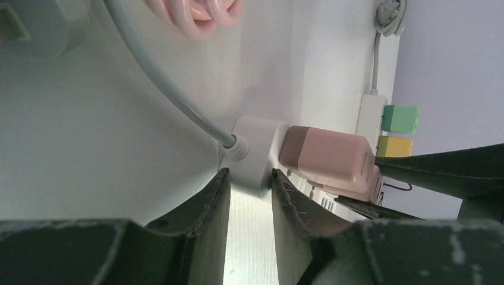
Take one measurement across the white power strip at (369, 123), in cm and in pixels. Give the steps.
True size: about 3.3 cm
Endpoints: (358, 121), (380, 125)
Size in the image = sqrt((380 - 358)^2 + (125 - 121)^2) = 22 px
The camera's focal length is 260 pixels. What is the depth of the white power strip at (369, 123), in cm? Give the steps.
Distance from the camera = focal length * true size / size in the image = 260 * 3.3 / 22 = 39.0 cm
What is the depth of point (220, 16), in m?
0.114
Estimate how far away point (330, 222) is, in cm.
7.3
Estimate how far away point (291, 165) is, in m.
0.147
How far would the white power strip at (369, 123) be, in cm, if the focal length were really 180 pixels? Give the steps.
Distance from the camera = focal length * true size / size in the image = 180 * 3.3 / 22 = 27.0 cm
